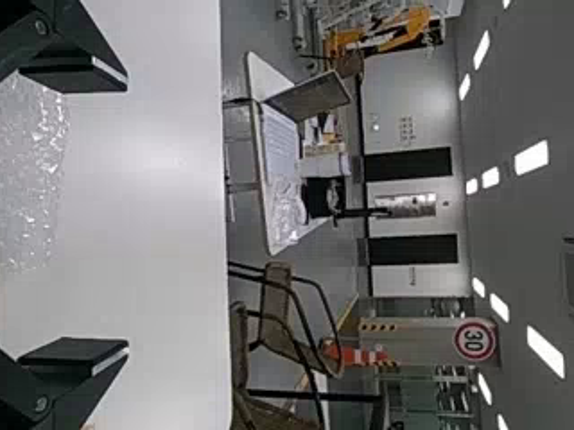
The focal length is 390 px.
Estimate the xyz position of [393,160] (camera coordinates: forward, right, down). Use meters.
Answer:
(9.094, 2.529, -1.296)

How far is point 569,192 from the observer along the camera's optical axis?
3740 millimetres

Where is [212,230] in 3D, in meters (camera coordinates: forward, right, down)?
(0.604, -0.113, 0.023)

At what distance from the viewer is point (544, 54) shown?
165.89 inches

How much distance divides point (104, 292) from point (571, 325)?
471.6 cm

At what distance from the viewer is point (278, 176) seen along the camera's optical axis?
1.244 m

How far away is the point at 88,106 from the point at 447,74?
9500 millimetres

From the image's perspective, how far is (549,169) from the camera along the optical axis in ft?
13.791

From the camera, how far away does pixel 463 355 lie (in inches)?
172.35

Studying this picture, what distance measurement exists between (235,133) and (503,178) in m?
5.042

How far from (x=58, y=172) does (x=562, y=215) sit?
476.3 centimetres

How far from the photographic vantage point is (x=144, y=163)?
0.465 m

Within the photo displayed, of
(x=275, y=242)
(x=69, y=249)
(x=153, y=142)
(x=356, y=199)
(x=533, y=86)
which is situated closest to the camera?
(x=69, y=249)

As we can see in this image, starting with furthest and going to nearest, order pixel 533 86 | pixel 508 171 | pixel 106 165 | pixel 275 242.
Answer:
pixel 508 171, pixel 533 86, pixel 275 242, pixel 106 165

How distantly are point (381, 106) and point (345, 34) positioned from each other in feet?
10.274

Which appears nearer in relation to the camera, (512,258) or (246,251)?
(246,251)

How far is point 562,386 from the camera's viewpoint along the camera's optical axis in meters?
4.116

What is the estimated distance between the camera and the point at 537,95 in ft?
14.679

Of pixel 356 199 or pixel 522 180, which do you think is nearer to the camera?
pixel 522 180

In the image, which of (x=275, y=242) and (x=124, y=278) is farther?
(x=275, y=242)

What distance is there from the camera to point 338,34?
6.149 metres

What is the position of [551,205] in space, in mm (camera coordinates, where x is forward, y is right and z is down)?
(4207, 2979, -111)

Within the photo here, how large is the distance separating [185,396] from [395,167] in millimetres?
9105
